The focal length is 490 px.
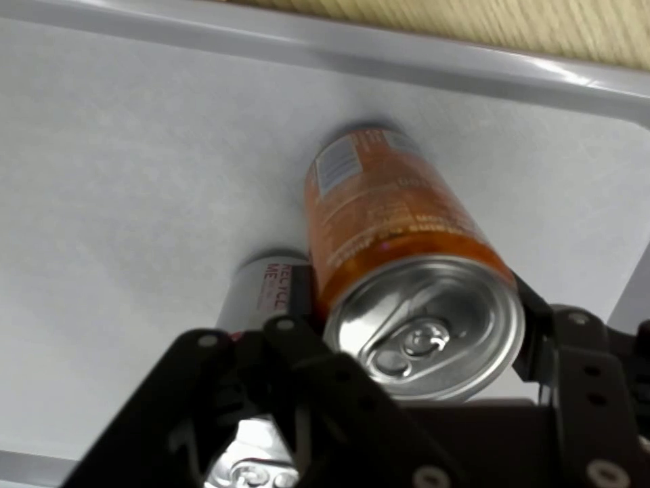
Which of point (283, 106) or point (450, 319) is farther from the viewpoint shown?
point (283, 106)

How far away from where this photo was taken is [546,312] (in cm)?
13.3

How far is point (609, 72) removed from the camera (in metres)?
0.187

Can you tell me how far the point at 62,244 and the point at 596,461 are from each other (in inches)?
9.53

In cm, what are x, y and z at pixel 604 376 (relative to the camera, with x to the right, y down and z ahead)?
(5.1, 2.4, 9.3)

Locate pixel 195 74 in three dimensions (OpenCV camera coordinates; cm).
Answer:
(-5.4, -7.1, 20.3)

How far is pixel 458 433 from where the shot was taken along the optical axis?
0.289 feet

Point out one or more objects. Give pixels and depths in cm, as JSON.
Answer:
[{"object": "orange can", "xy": [384, 197], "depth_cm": 15.3}, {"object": "grey tray", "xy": [73, 169], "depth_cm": 22.4}]

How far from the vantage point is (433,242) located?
13.0cm

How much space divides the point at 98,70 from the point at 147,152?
0.125 feet

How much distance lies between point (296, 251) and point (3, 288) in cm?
15.8

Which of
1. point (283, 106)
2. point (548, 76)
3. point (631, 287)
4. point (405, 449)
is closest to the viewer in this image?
point (405, 449)

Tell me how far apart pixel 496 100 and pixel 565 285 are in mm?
102

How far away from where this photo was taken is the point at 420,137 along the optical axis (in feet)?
0.703

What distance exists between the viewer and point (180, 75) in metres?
0.203

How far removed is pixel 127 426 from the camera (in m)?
0.088

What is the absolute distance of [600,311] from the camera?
255mm

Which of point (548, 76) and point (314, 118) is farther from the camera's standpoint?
point (314, 118)
